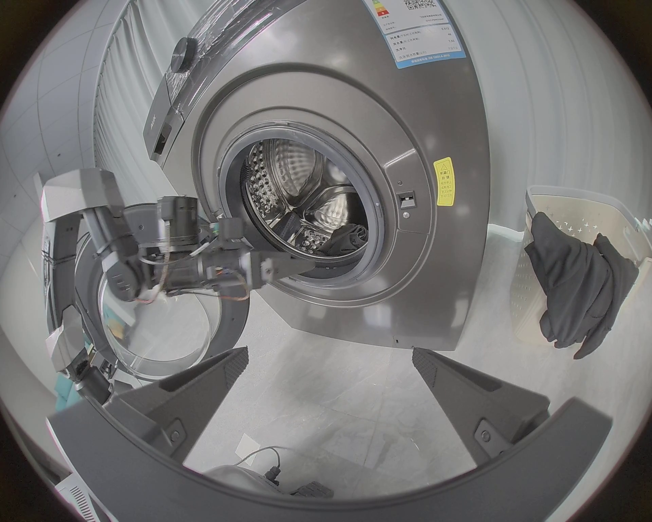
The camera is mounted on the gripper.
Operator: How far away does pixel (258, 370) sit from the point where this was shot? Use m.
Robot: Roughly 0.624 metres.
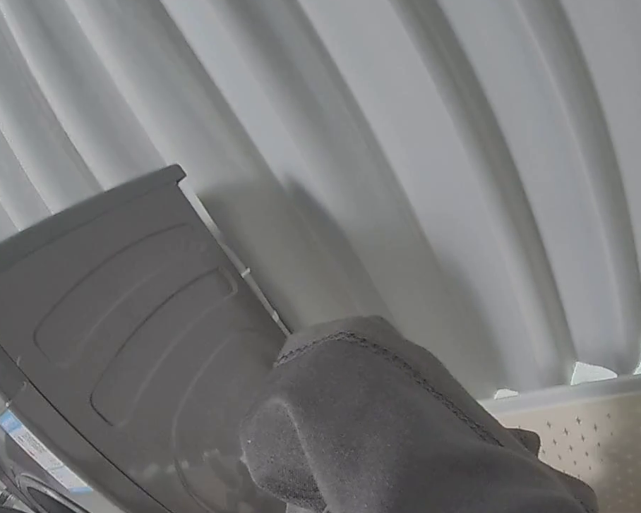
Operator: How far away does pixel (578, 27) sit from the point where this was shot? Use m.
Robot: Roughly 0.472 metres.
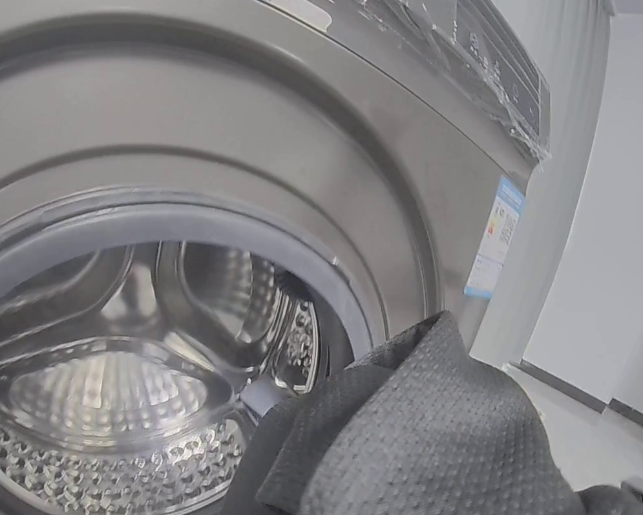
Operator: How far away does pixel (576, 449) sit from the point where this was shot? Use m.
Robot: Roughly 1.165 metres.
